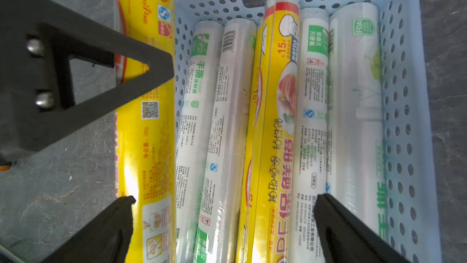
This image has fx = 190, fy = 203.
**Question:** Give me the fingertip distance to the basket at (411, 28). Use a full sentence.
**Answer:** From the fingertips, the distance to the basket at (411, 28) comes to 20.2 centimeters.

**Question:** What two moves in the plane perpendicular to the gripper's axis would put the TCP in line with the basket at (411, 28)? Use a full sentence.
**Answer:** To line the gripper up with the basket at (411, 28) in its own frame, it should move 15.7 centimeters right and 7.1 centimeters up.

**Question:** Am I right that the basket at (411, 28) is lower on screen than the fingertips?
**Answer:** No.

